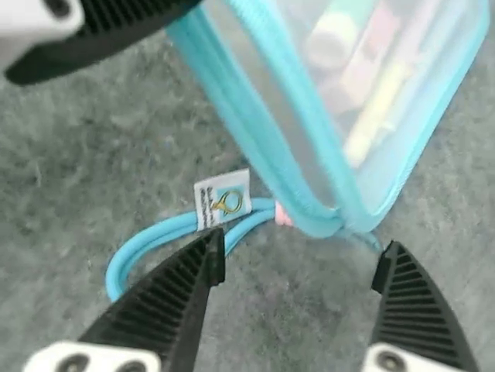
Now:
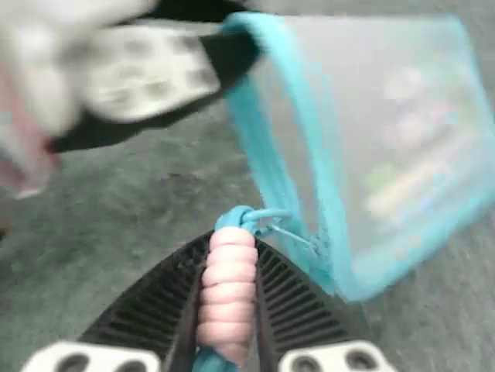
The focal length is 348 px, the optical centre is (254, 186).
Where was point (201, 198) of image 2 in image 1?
[125, 153]
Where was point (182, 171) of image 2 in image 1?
[99, 117]
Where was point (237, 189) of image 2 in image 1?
[173, 142]
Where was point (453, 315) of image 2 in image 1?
hidden
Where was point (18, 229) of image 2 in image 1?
out of view
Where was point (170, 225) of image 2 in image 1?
[82, 188]
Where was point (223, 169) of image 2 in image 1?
[155, 116]
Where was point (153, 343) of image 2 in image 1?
on the gripper
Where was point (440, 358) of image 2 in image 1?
hidden
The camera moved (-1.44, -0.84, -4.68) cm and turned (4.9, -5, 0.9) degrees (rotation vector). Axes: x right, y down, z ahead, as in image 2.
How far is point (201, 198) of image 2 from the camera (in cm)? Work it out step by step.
Same point in image 1: (125, 153)
Lens distortion: small
Without the rotation = (125, 153) rotated by (-4.9, 5, -0.9) degrees = (159, 185)
Parallax in x = 159 - 201 = -42 px
Pixels from centre = 159 - 254 = -95 px
Depth = (focal length * move right - pixels from centre * move ahead) / parallax = (348 * (-1.44) - (-95) * (-4.68)) / (-42) = (-501.12 - 444.6) / (-42) = -945.72 / (-42) = 22.5 cm
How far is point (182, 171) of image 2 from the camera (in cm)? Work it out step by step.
Same point in image 1: (99, 117)
Lens distortion: small
Without the rotation = (99, 117) rotated by (-4.9, 5, -0.9) degrees = (135, 151)
Parallax in x = 135 - 182 = -47 px
Pixels from centre = 135 - 254 = -119 px
Depth = (focal length * move right - pixels from centre * move ahead) / parallax = (348 * (-1.44) - (-119) * (-4.68)) / (-47) = (-501.12 - 556.92) / (-47) = -1058.04 / (-47) = 22.5 cm
